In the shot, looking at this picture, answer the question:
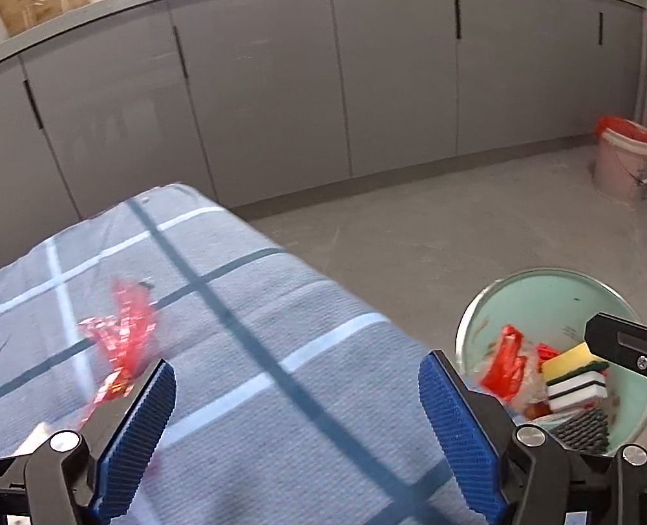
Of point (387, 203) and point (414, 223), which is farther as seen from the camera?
point (387, 203)

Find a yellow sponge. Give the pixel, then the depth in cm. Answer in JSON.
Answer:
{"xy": [573, 360], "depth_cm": 34.8}

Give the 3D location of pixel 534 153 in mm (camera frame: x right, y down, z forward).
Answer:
(879, -444, 1446)

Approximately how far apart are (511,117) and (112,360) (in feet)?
4.907

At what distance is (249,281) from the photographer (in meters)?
0.284

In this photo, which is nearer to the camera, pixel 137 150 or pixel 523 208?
pixel 137 150

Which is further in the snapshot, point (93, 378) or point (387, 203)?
point (387, 203)

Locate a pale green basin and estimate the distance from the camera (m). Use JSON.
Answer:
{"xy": [538, 296], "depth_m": 0.405}

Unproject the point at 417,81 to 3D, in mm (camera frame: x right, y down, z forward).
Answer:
(299, -555, 1122)

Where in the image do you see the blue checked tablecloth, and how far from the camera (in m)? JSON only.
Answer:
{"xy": [266, 350], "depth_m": 0.233}

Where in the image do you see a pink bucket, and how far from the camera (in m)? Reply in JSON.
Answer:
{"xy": [622, 160], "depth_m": 1.068}

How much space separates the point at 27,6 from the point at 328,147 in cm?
121.7

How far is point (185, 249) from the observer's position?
32.4 cm

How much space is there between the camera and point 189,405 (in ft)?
0.674

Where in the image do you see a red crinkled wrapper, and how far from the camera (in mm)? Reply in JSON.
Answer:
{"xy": [124, 334], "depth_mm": 212}

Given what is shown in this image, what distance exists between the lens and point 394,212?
1227 mm

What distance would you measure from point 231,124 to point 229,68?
161 mm

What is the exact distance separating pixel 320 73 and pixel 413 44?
30.6 cm

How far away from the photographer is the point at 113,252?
332 millimetres

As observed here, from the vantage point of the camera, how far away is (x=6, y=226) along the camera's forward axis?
95.3 cm

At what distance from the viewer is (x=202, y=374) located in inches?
8.75

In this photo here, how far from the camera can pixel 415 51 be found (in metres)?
1.058
